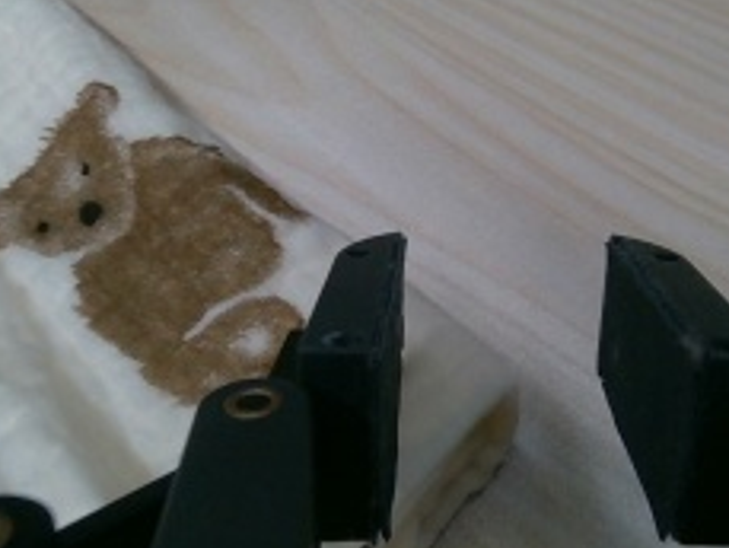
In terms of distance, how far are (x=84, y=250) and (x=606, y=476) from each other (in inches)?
4.01

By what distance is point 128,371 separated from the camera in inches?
4.75

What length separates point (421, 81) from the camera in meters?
0.16

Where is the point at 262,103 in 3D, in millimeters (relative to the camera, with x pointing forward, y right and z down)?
(165, -24, -41)

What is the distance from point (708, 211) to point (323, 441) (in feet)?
0.35

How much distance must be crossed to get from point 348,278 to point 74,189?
0.07 metres

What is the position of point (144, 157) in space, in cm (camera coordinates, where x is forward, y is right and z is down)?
(13.5, -4.1, -2.2)

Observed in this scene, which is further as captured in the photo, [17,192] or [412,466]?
[17,192]

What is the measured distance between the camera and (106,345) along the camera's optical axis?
123 millimetres

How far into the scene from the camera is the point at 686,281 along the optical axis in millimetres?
82

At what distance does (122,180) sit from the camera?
13.4cm

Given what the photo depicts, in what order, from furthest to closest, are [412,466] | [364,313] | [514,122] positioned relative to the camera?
[514,122] → [412,466] → [364,313]

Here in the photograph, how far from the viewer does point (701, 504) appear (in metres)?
0.07

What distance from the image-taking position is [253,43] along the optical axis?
0.574ft

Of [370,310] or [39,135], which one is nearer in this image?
[370,310]

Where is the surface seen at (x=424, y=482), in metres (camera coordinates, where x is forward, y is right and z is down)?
(0.109, 0.010, 0.032)

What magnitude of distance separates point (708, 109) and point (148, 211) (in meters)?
0.12

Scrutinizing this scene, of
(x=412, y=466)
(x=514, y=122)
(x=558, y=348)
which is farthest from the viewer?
(x=514, y=122)

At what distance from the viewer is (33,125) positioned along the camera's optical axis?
0.478 ft

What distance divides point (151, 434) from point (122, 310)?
24mm

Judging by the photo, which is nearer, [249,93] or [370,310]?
[370,310]

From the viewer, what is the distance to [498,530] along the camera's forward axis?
0.12m
